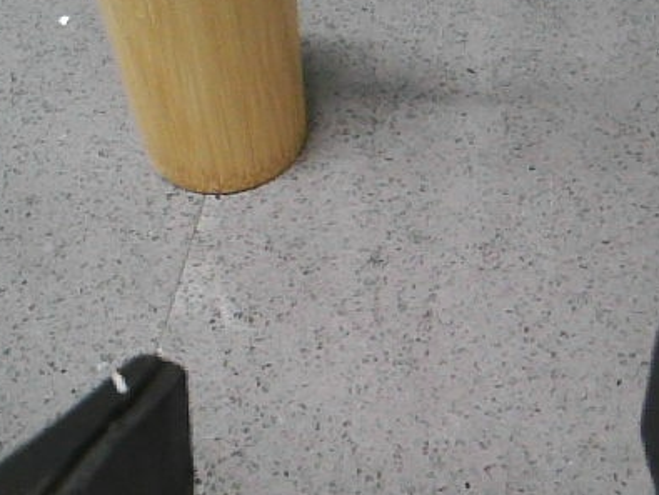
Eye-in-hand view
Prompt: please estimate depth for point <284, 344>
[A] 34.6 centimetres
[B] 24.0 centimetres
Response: [A]

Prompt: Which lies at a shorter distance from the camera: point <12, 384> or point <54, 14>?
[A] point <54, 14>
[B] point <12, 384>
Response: [B]

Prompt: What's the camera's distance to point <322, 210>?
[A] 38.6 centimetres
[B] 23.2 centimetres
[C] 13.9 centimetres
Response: [A]

